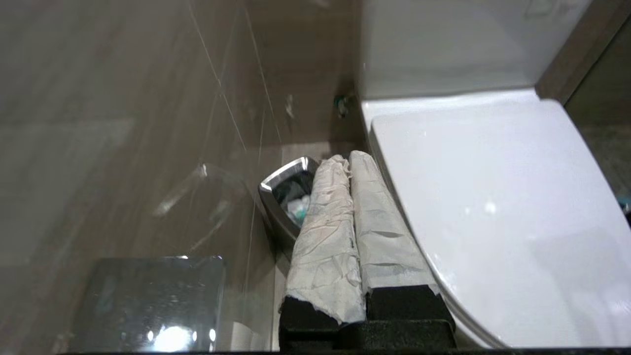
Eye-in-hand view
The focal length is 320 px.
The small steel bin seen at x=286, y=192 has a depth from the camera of 0.891 meters.
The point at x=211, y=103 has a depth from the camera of 0.555 meters.
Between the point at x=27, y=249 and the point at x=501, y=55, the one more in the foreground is the point at x=27, y=249.
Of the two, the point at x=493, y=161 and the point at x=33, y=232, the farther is the point at x=493, y=161.
